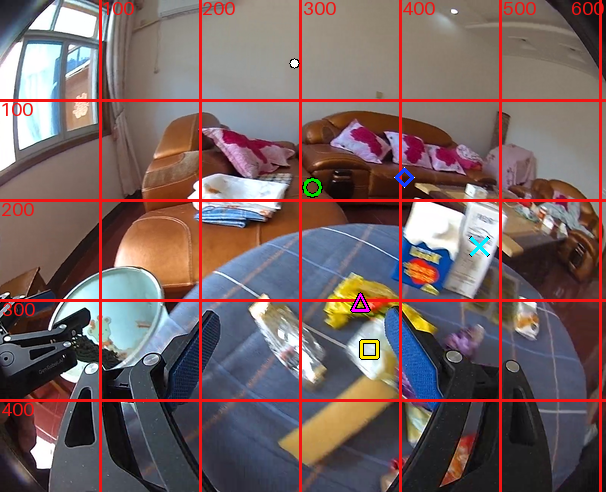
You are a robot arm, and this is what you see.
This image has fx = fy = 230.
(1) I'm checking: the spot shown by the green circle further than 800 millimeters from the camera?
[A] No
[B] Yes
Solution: B
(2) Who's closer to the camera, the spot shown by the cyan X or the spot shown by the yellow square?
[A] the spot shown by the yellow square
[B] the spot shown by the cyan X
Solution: A
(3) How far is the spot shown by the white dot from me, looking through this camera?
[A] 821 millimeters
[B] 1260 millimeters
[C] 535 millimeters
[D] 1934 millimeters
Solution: D
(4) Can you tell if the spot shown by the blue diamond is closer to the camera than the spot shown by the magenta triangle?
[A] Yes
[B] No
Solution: B
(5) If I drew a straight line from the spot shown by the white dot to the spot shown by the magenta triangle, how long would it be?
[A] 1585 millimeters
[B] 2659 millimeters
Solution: B
